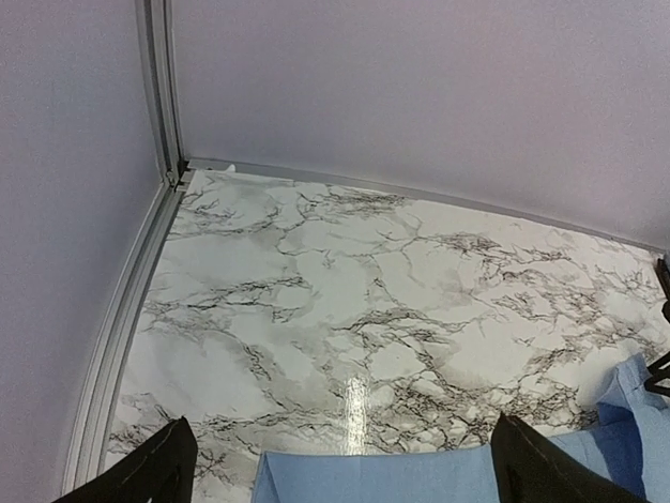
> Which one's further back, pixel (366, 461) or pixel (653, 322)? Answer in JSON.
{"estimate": "pixel (653, 322)"}
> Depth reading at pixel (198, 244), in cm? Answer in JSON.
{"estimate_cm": 39.4}
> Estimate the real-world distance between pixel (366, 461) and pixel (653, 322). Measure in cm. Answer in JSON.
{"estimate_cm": 54.7}
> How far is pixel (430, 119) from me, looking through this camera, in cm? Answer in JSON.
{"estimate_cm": 43.6}
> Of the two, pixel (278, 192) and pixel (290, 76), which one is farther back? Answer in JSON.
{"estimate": "pixel (278, 192)"}
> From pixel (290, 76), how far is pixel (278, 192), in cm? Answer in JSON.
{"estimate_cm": 14.9}
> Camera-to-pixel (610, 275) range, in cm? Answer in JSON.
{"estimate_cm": 48.8}
